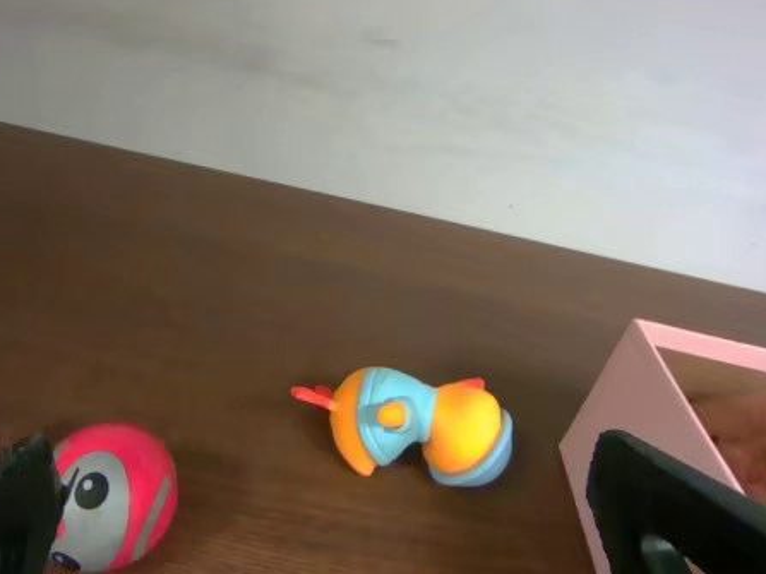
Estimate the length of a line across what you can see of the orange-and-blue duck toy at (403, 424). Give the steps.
True span ≈ 9.6 cm
Endpoints: (332, 416), (510, 437)
Span in the image = sqrt((510 - 332)^2 + (437 - 416)^2) = 179 px
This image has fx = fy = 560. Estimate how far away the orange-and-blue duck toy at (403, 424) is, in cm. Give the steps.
Depth = focal length * true span / span in the image = 560 * 9.6 / 179 = 30.0 cm
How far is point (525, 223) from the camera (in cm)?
61.2
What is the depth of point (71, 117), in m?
0.622
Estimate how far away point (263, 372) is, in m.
0.360
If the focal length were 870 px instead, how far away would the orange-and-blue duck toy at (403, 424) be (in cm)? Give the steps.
Depth = focal length * true span / span in the image = 870 * 9.6 / 179 = 46.7 cm
